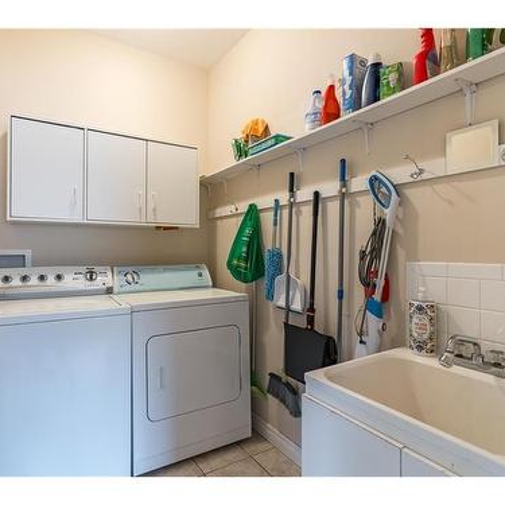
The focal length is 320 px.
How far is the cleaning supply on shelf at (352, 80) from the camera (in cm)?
147.5
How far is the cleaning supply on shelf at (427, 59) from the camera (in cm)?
121.5
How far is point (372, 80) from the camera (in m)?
1.396
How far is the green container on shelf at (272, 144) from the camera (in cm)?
197.6
